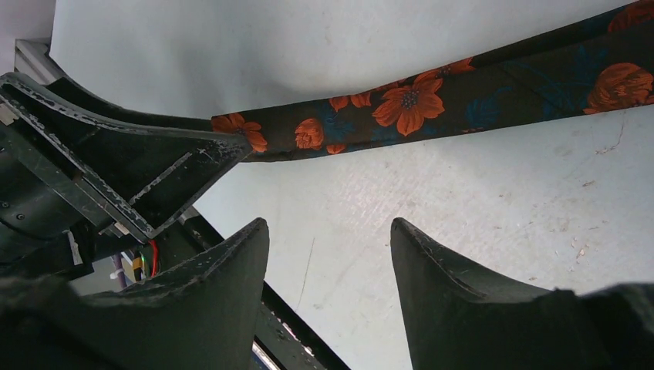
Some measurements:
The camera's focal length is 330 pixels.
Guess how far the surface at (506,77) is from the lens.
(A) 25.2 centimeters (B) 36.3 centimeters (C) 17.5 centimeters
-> C
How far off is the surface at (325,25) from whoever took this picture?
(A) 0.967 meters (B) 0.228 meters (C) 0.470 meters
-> B
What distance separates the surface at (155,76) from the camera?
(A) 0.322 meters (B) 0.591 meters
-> A
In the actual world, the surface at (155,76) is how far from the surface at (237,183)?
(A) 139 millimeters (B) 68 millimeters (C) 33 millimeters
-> A
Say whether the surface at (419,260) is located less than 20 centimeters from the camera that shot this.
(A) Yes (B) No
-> A
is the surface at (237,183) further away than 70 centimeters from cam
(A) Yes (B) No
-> B
